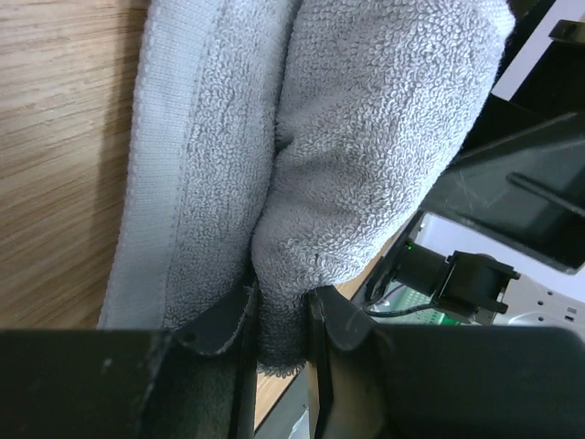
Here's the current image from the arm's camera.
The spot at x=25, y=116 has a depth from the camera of 67 mm.
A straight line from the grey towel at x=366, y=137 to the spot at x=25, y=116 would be 81 mm long.
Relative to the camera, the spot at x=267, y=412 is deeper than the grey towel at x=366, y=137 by 200 mm.
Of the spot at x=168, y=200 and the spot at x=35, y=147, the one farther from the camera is the spot at x=168, y=200.
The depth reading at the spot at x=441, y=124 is 106 mm.
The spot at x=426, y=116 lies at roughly 103 mm from the camera.
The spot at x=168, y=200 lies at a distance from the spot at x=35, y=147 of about 36 mm.
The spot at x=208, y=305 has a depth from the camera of 130 mm.
